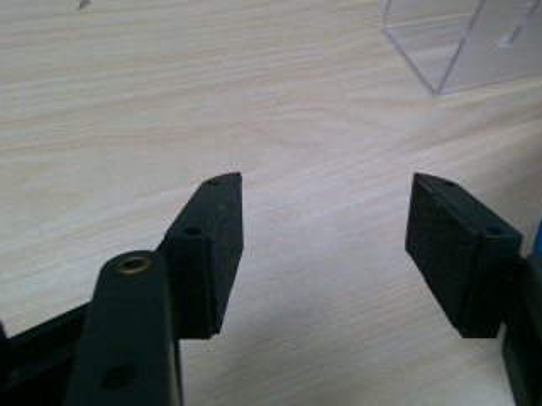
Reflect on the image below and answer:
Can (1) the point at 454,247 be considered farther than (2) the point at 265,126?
No

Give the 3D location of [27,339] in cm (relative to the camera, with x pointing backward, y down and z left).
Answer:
(-6.8, 2.4, 4.2)

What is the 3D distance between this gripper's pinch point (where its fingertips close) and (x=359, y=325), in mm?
50

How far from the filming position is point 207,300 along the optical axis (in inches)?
3.15

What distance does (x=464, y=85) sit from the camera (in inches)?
7.61

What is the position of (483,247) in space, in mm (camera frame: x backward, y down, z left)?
(-73, 9, -44)

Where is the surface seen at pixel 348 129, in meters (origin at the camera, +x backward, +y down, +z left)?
(-0.182, -0.037, -0.039)

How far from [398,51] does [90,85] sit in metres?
0.17

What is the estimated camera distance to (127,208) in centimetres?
15.7

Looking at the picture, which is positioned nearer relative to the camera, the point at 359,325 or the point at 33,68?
the point at 359,325

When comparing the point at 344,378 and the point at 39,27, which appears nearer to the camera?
the point at 344,378

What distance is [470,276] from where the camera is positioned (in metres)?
0.08

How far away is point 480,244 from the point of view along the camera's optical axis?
73 millimetres

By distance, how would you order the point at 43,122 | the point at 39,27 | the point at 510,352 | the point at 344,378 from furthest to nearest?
the point at 39,27
the point at 43,122
the point at 344,378
the point at 510,352

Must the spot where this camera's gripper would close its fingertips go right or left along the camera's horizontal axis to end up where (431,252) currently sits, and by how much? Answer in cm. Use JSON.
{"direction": "right", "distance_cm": 2.3}

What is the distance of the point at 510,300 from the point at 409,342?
0.07 meters

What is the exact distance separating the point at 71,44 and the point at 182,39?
0.06 m

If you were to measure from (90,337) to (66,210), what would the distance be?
0.12 metres

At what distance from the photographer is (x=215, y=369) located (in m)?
0.12

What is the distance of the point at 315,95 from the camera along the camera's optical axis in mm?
194

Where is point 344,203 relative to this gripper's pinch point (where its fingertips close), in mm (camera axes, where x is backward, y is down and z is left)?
(-49, -2, -13)

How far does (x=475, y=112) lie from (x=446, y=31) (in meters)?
0.07

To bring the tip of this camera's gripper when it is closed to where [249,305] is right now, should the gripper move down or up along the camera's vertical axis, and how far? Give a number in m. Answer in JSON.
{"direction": "down", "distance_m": 0.036}

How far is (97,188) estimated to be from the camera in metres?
0.16

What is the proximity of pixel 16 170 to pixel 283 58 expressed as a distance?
14.1cm

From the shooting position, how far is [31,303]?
136 millimetres

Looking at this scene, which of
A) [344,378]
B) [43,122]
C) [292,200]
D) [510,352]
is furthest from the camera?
[43,122]
